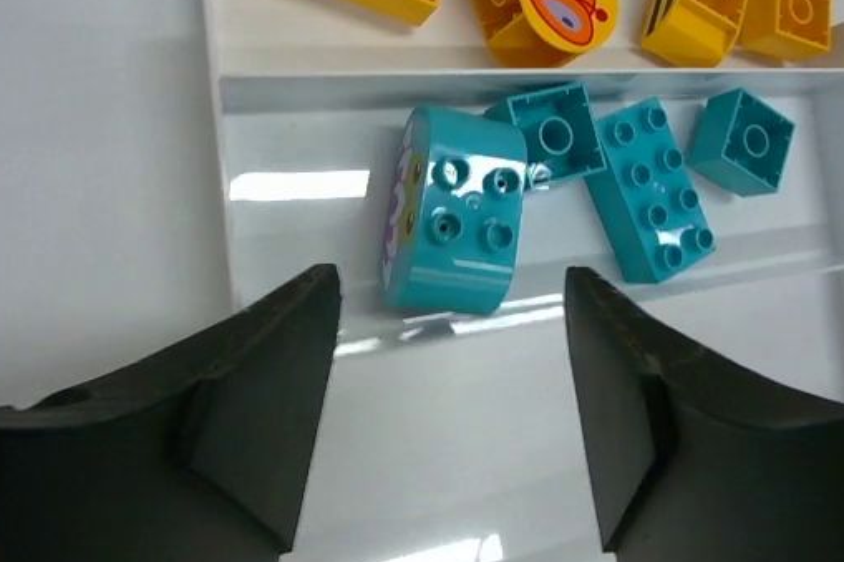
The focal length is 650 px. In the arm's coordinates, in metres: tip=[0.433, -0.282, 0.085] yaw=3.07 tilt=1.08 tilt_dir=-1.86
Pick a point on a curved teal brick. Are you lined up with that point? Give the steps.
Curved teal brick: pixel (458, 209)
Where the gripper would land if lowered vertically: (416, 286)
Offset right in the image ≈ 0.010 m
Offset up in the image ≈ 0.022 m
Image right, in the arm's axes = (cos(yaw), sin(yaw)) = (cos(3.07), sin(3.07)) = (-0.997, 0.072)
Image up, in the arm's axes = (-sin(yaw), cos(yaw)) = (-0.072, -0.997)
Move = offset right × image right + offset up × image up = 0.010 × (-0.997, 0.072) + 0.022 × (-0.072, -0.997) = (-0.012, -0.021) m
Goal = tip + move = (0.433, -0.282) + (-0.012, -0.021) = (0.421, -0.303) m
Distance to move = √((-0.012)² + (-0.021)²) = 0.024 m
Lined up (within 0.02 m)? 0.024 ≥ 0.02, so no
